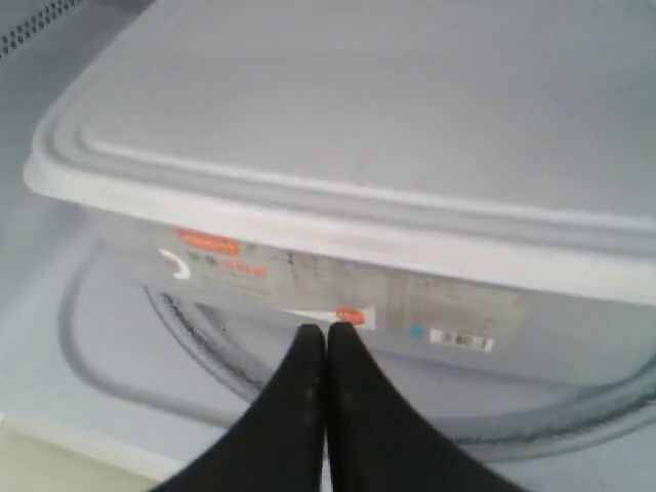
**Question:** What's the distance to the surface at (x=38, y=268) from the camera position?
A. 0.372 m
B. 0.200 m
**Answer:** B. 0.200 m

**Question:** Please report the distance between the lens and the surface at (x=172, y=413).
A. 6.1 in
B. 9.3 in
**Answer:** A. 6.1 in

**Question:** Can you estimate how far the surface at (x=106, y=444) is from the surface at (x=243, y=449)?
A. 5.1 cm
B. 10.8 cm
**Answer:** B. 10.8 cm

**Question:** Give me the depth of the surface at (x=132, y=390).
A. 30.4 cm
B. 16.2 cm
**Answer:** B. 16.2 cm

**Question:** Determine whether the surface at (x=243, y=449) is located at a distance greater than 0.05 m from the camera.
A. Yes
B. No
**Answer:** A. Yes

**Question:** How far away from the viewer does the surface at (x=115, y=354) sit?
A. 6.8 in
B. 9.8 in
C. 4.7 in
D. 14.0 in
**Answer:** A. 6.8 in

